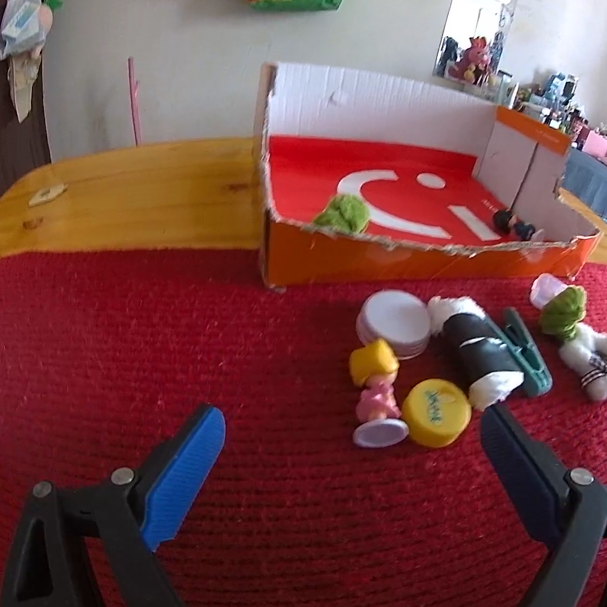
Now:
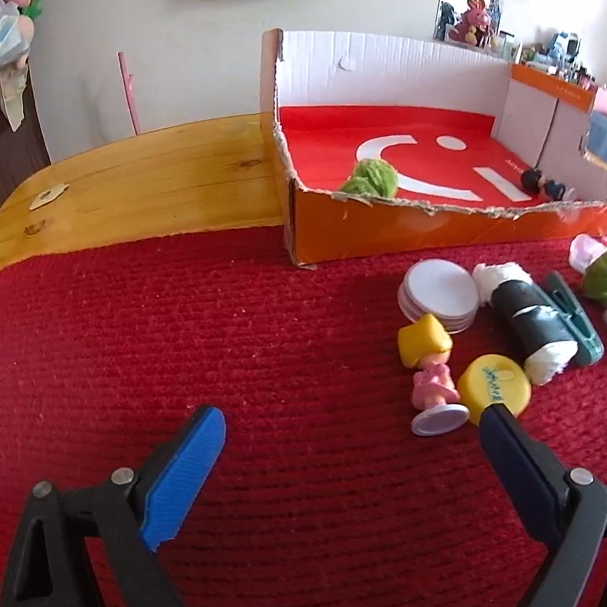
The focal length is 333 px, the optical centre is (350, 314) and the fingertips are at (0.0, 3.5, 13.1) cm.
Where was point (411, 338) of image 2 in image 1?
[361, 359]
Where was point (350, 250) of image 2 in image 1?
[317, 276]
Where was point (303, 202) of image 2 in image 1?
[276, 231]
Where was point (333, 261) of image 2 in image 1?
[301, 285]
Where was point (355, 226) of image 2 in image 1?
[321, 256]
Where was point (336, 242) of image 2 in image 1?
[304, 269]
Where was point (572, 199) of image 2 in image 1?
[539, 240]
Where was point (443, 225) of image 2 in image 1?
[405, 259]
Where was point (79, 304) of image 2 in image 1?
[68, 301]
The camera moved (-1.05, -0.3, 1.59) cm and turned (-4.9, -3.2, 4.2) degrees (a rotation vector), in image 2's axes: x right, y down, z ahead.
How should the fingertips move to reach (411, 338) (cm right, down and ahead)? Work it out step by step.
Same point in image 1: (361, 359)
Lens distortion: small
With the camera's turn undone = (361, 359) rotated by (4.9, 3.2, -4.2) degrees = (382, 329)
Disparity in x = 382 - 411 = -29 px
Pixels from centre = 382 - 350 = 32 px
Depth = (focal length × move right - pixels from centre × move ahead) / disparity = (333 × (-1.05) - 32 × 1.59) / (-29) = (-349.65 - 50.88) / (-29) = -400.53 / (-29) = 13.8 cm
Right of the camera = (x - centre x) × depth / focal length = (411 - 350) × 13.8 / 333 = 2.5 cm
Down from the camera = (y - centre y) × depth / focal length = (338 - 314) × 13.8 / 333 = 1.0 cm
From the fingertips = (right, down, depth) - fingertips = (2.5, 1.0, 13.8) - (0.0, 3.5, 13.1) = (2.5, -2.5, 0.7) cm
Between the fingers? no
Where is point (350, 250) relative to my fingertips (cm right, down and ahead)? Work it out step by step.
Same point in image 1: (317, 276)
Lens distortion: small
With the camera's turn undone = (317, 276) rotated by (4.9, 3.2, -4.2) degrees = (332, 249)
Disparity in x = 332 - 350 = -18 px
Pixels from centre = 332 - 350 = -18 px
Depth = (focal length × move right - pixels from centre × move ahead) / disparity = (333 × (-1.05) - (-18) × 1.59) / (-18) = (-349.65 - (-28.62)) / (-18) = -321.03 / (-18) = 17.8 cm
Right of the camera = (x - centre x) × depth / focal length = (350 - 350) × 17.8 / 333 = 0.0 cm
Down from the camera = (y - centre y) × depth / focal length = (250 - 314) × 17.8 / 333 = -3.4 cm
From the fingertips = (right, down, depth) - fingertips = (0.0, -3.4, 17.8) - (0.0, 3.5, 13.1) = (0.0, -6.9, 4.7) cm
Between the fingers? no
